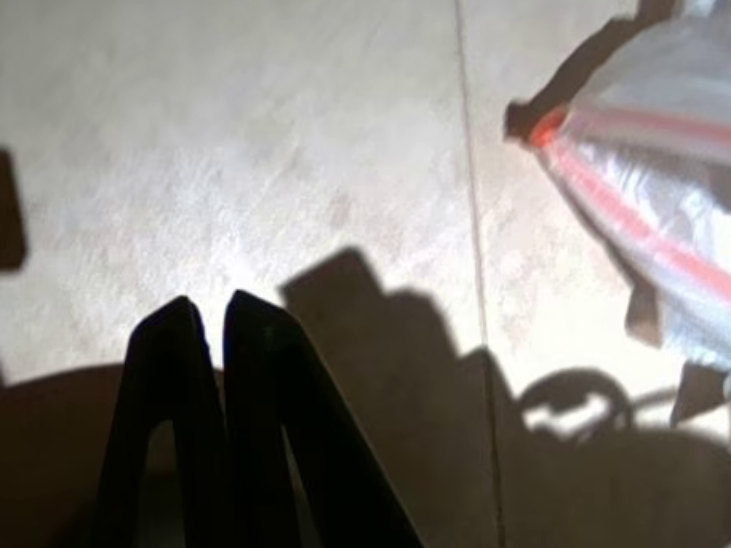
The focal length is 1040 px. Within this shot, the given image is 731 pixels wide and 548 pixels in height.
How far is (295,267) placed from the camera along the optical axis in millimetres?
553

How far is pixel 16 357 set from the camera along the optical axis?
51.1 cm

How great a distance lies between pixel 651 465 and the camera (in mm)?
621

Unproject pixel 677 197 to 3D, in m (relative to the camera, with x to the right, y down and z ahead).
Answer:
(0.153, -0.037, 0.590)

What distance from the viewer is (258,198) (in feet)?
1.792

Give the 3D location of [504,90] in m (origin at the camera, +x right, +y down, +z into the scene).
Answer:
(0.066, -0.094, 0.583)

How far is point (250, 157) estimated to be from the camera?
1.786ft

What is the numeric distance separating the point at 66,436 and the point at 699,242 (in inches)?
13.53

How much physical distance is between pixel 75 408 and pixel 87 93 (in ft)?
0.531

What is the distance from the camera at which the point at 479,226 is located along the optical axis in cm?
58.2

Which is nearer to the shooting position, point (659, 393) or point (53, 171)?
point (53, 171)

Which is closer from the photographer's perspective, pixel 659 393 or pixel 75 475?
pixel 75 475

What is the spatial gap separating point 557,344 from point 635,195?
8.6 cm

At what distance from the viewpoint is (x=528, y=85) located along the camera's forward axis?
0.587 meters

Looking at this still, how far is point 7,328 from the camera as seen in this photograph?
509 mm

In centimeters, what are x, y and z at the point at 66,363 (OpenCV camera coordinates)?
(-15.5, 4.5, 51.9)

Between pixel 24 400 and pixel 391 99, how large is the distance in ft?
0.806

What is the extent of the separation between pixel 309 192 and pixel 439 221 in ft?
0.234

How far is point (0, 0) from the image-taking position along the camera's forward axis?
50.8 cm

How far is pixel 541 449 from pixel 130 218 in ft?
0.850
